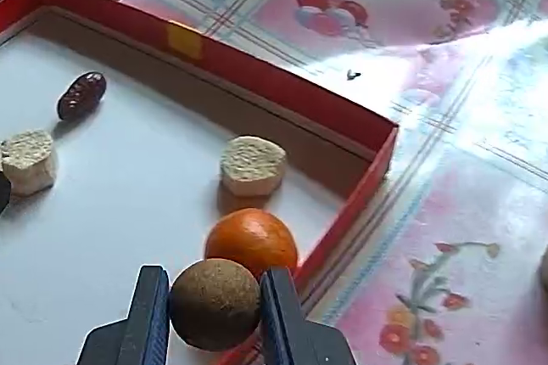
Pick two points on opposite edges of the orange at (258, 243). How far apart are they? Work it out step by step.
Physical size ≈ 3.2 cm
Edges: (214, 225), (300, 260)
Size in the image = sqrt((300 - 214)^2 + (260 - 225)^2) = 93 px
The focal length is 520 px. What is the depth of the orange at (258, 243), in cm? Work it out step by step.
Distance = focal length * physical size / size in the image = 520 * 3.2 / 93 = 17.9 cm
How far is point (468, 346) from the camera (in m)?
0.17
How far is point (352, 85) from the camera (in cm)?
28.0
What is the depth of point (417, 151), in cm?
23.8
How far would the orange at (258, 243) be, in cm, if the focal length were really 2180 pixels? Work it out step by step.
Distance = focal length * physical size / size in the image = 2180 * 3.2 / 93 = 75.0 cm
